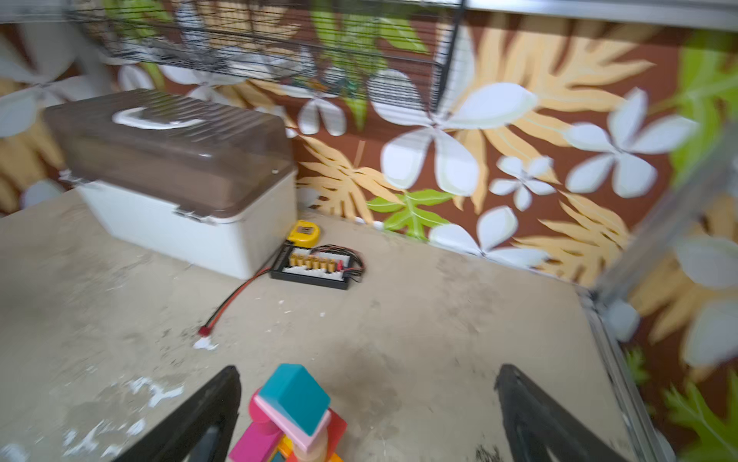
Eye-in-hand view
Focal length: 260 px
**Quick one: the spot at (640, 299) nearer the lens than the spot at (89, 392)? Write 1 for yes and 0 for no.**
0

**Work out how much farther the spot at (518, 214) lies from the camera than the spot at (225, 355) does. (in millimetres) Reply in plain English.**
Relative to the camera, the spot at (518, 214) is deeper than the spot at (225, 355) by 139 millimeters.

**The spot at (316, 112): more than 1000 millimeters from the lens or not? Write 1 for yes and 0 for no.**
0

